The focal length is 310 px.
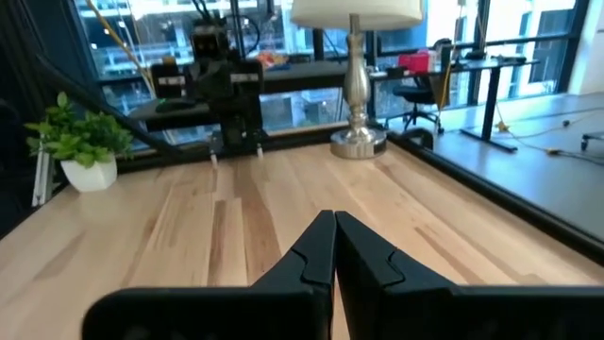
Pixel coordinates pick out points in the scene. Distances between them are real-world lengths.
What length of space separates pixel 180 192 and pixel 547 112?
15.796ft

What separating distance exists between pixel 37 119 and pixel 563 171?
127.42 inches

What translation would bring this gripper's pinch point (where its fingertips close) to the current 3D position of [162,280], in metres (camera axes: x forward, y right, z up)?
(0.244, -0.179, -0.107)

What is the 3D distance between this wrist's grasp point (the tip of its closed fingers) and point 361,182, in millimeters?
452

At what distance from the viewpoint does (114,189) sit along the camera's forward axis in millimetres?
601

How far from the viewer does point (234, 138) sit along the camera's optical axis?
0.726 meters

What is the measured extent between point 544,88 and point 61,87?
18.533ft

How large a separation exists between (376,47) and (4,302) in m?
3.740

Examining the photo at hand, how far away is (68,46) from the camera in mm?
2594

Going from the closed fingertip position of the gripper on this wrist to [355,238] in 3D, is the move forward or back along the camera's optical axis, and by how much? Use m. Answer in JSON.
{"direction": "back", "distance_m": 0.026}

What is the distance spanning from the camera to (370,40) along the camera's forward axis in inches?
134.70

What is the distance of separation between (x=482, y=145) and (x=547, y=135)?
745 mm

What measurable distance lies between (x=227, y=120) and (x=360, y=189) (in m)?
0.363

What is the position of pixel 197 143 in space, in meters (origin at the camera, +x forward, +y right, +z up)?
(0.823, -0.296, 0.076)

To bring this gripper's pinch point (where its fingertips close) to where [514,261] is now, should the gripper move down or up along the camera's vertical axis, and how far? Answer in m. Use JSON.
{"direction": "down", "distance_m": 0.081}

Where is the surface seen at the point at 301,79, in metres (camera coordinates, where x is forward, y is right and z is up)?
(1.041, -0.023, 0.311)

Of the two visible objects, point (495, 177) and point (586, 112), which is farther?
point (586, 112)

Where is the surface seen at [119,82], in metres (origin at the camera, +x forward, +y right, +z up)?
(3.325, -2.061, 0.969)

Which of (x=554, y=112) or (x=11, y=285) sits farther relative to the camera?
(x=554, y=112)

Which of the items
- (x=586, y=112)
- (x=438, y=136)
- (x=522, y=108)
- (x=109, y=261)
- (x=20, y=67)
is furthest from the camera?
(x=522, y=108)

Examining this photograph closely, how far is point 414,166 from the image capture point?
1.978ft

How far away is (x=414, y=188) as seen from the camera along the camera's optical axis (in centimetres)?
51.8

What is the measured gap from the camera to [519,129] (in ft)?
11.248

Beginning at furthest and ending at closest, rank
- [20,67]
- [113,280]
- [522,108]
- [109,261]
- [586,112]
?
[522,108]
[586,112]
[20,67]
[109,261]
[113,280]

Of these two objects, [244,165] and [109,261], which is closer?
[109,261]

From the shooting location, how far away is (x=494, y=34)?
404.1cm

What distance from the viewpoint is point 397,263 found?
6.8cm
